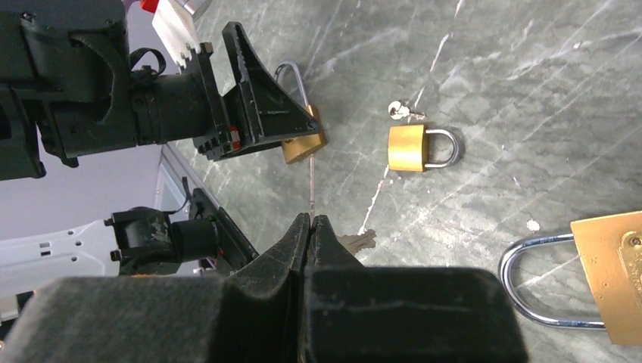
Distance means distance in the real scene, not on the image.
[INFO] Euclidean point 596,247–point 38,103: 34.8 centimeters
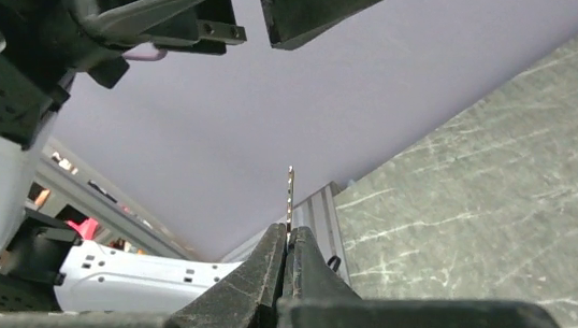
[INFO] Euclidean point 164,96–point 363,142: 31.4 centimeters
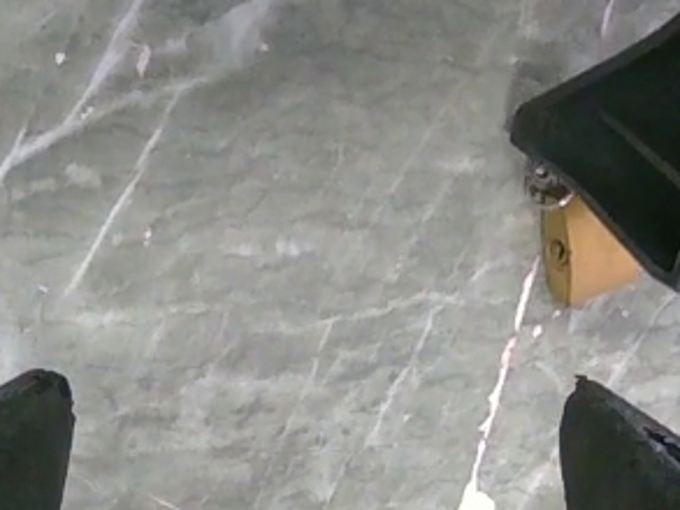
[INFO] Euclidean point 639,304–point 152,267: 17.1 centimeters
